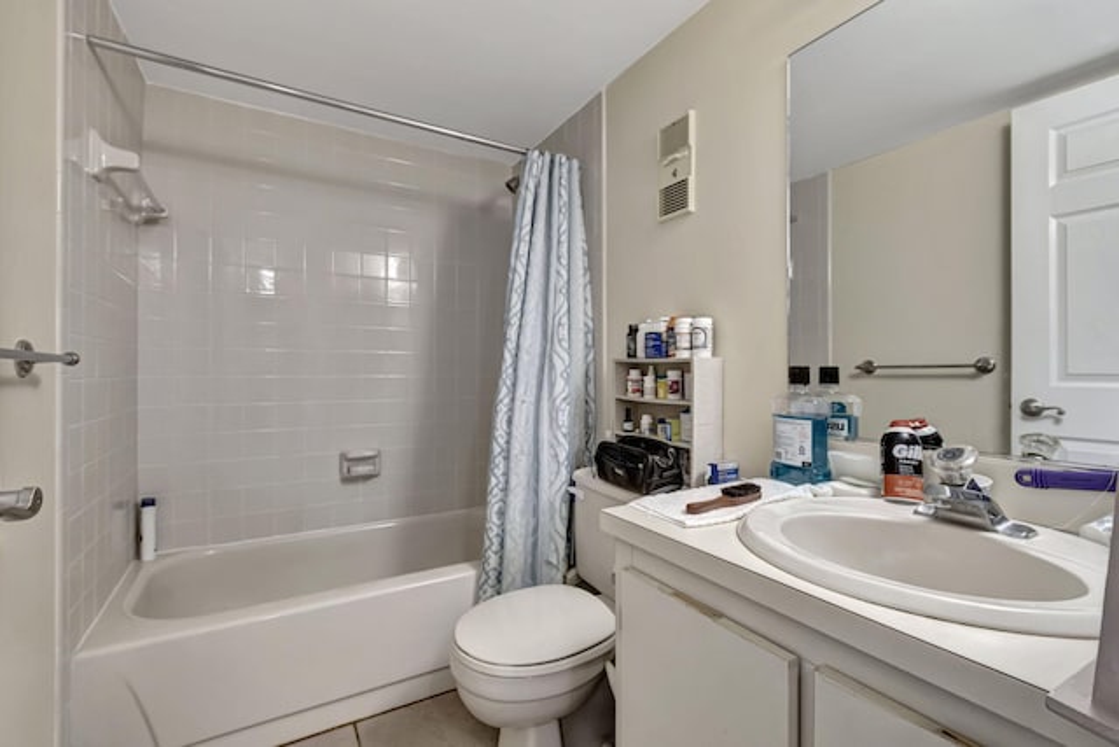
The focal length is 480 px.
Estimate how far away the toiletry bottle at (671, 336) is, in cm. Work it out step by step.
Endpoints: (671, 316), (670, 357)
True span ≈ 12.5 cm
Span in the image = √((671 - 670)² + (357 - 316)²) = 41 px
Distance from the camera = focal length × true span / span in the image = 480 × 12.5 / 41 = 146.3 cm
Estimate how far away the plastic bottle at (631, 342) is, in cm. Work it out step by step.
Endpoints: (632, 323), (630, 358)
True span ≈ 11.6 cm
Span in the image = √((632 - 630)² + (358 - 323)²) = 35 px
Distance from the camera = focal length × true span / span in the image = 480 × 11.6 / 35 = 159.1 cm
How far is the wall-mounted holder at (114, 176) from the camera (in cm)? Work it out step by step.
Endpoints: (86, 133), (159, 223)
True span ≈ 35.7 cm
Span in the image = √((159 - 86)² + (223 - 133)²) = 116 px
Distance from the camera = focal length × true span / span in the image = 480 × 35.7 / 116 = 147.7 cm
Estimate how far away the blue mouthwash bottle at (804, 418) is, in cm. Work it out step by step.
Endpoints: (799, 366), (799, 485)
True span ≈ 27.6 cm
Span in the image = 485 - 366 = 119 px
Distance from the camera = focal length × true span / span in the image = 480 × 27.6 / 119 = 111.3 cm
